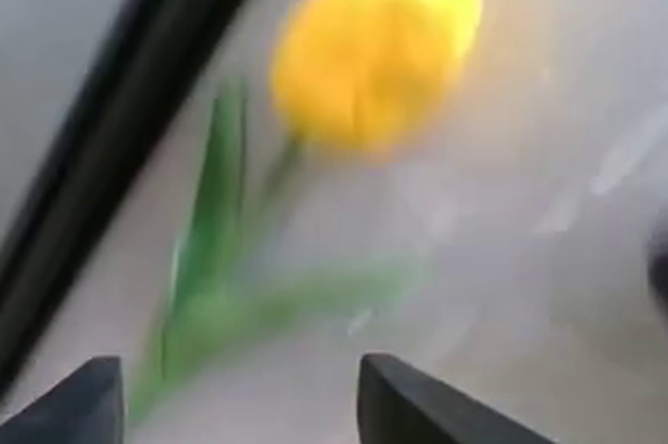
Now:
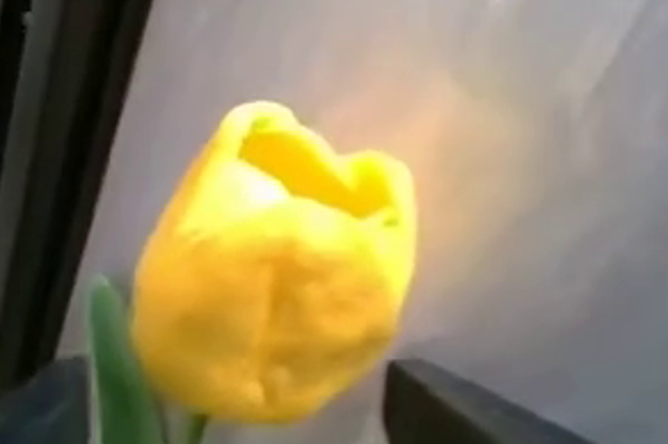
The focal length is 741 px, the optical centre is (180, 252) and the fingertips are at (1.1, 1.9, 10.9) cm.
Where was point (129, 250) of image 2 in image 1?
[272, 37]
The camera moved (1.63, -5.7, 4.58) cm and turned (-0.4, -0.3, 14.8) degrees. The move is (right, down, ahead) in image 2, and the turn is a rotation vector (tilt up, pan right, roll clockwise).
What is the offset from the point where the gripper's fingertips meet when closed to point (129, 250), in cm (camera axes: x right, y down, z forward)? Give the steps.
Match in image 1: (272, 37)
Lens distortion: small
Corrected for the turn = (272, 37) rotated by (0.4, 0.3, -14.8) degrees = (217, 14)
Shift in y = 14 − 250 = -236 px
Pixels from centre = 14 − 252 = -238 px
Depth = (focal length × move down − pixels from centre × move ahead) / shift = (741 × (-5.7) − (-238) × 4.58) / (-236) = (-4223.7 − (-1090.04)) / (-236) = -3133.66 / (-236) = 13.3 cm
Right of the camera = (x − centre x) × depth / focal length = (129 − 180) × 13.3 / 741 = -0.9 cm
Down from the camera = (y − centre y) × depth / focal length = (250 − 252) × 13.3 / 741 = 0.0 cm
From the fingertips = (right, down, depth) − fingertips = (-0.9, 0.0, 13.3) − (1.1, 1.9, 10.9) = (-2.0, -1.9, 2.4) cm
Is that point where the fingertips would close? no
